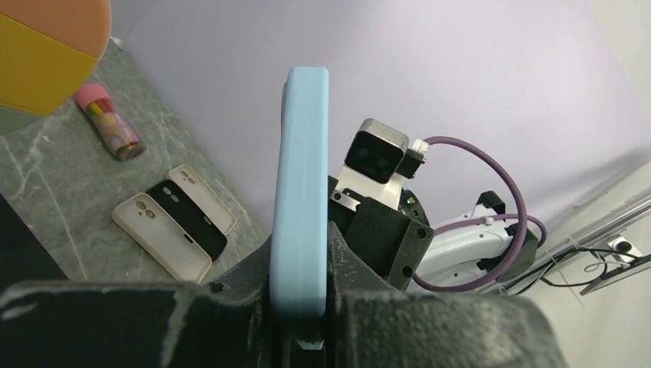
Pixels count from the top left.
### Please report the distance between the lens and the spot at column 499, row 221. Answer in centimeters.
44.1 centimeters

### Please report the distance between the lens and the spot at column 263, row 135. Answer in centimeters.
78.8 centimeters

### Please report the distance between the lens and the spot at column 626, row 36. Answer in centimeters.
69.9 centimeters

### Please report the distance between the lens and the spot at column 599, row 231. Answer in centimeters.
73.4 centimeters

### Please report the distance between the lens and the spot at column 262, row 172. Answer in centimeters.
80.9 centimeters

